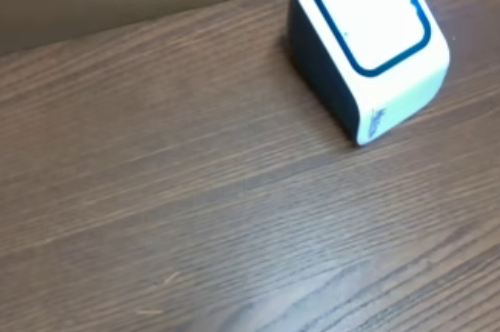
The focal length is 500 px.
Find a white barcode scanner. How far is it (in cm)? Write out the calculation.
Location: (370, 46)
Edges: (302, 71), (424, 2)
Apparent span = sqrt((424 - 302)^2 + (71 - 2)^2) = 140 px
True span ≈ 10.4 cm
Depth = focal length * true span / apparent span = 500 * 10.4 / 140 = 37.1 cm
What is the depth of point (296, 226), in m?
0.39
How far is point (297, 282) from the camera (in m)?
0.37
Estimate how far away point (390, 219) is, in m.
0.39
